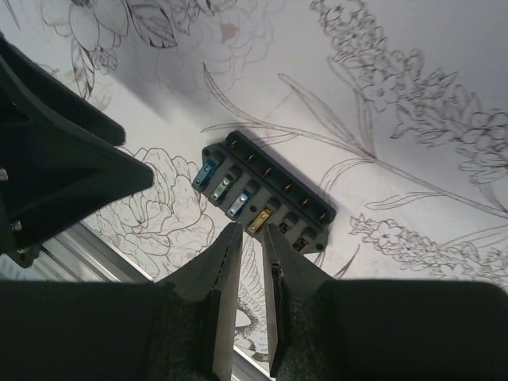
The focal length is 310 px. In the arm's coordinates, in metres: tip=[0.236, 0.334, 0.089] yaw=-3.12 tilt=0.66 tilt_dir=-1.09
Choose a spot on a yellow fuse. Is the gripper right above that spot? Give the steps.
Yellow fuse: pixel (267, 213)
Where the gripper would land: (278, 193)
Error right in the picture ≈ -0.006 m
Error up in the picture ≈ -0.014 m
Picture right, in the arm's axes = (cos(yaw), sin(yaw)) = (cos(-3.12), sin(-3.12)) = (-1.000, -0.022)
Picture up, in the arm's axes = (-sin(yaw), cos(yaw)) = (0.022, -1.000)
Move = error right × picture right + error up × picture up = -0.006 × (-1.000, -0.022) + (-0.014) × (0.022, -1.000) = (0.006, 0.014) m
Goal = tip + move = (0.236, 0.334) + (0.006, 0.014) = (0.242, 0.348) m
Length of the move = √(0.006² + 0.014²) = 0.015 m
Lined up (within 0.02 m)? 0.015 < 0.02, so yes
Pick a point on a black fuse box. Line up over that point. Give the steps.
Black fuse box: pixel (240, 178)
Where the gripper would land: (278, 193)
Error right in the picture ≈ -0.025 m
Error up in the picture ≈ 0.009 m
Picture right, in the arm's axes = (cos(yaw), sin(yaw)) = (cos(-3.12), sin(-3.12)) = (-1.000, -0.022)
Picture up, in the arm's axes = (-sin(yaw), cos(yaw)) = (0.022, -1.000)
Move = error right × picture right + error up × picture up = -0.025 × (-1.000, -0.022) + 0.009 × (0.022, -1.000) = (0.025, -0.008) m
Goal = tip + move = (0.236, 0.334) + (0.025, -0.008) = (0.261, 0.326) m
Length of the move = √(0.025² + (-0.008)²) = 0.026 m
Lined up to begin with (within 0.02 m)? 0.026 ≥ 0.02, so no
